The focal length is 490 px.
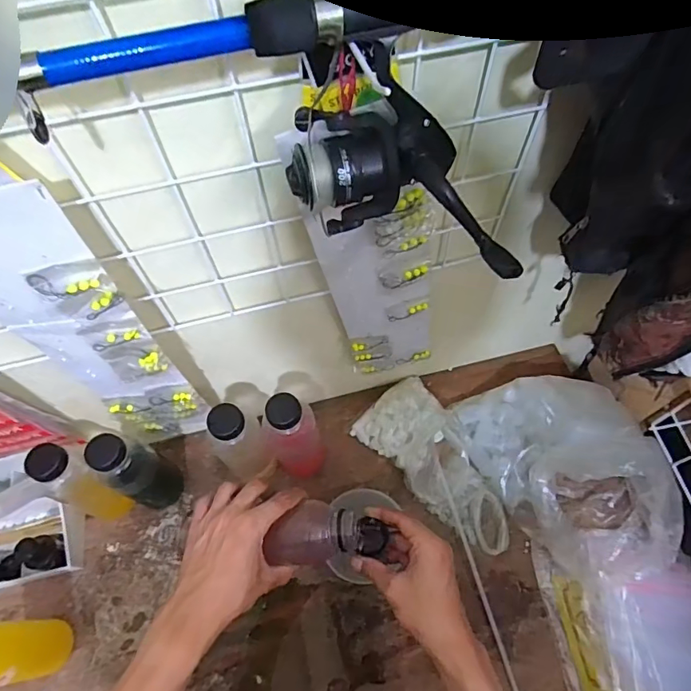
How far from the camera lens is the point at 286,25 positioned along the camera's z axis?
24.0cm

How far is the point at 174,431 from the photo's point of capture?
2.138ft

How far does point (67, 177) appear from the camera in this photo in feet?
1.06

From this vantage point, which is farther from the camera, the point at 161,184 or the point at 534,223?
the point at 534,223

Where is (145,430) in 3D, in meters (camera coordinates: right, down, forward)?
(-0.257, 0.109, 0.626)

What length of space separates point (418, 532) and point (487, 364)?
36.7 cm

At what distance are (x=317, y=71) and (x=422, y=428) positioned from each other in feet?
1.70

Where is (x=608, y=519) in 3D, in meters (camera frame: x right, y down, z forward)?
(0.350, 0.232, 0.649)

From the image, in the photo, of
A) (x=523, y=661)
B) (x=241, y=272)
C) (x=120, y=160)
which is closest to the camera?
(x=120, y=160)

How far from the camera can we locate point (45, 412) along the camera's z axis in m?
0.58

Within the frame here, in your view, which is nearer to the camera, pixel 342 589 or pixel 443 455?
pixel 342 589

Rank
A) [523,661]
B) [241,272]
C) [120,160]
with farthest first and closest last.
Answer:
[523,661] > [241,272] > [120,160]

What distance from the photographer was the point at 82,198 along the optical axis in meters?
0.34

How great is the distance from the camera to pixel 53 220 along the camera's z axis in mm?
316

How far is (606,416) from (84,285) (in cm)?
57.1

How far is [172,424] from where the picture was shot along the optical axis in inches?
25.02

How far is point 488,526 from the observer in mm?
660

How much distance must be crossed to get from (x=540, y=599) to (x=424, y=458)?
0.728 ft

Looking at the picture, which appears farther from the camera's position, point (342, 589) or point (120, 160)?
point (342, 589)

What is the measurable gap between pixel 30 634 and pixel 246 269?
53.7 centimetres

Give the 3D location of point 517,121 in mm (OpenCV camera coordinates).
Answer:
(133, -173, 377)

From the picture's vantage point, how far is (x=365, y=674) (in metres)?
0.59

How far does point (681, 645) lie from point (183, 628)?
580 millimetres
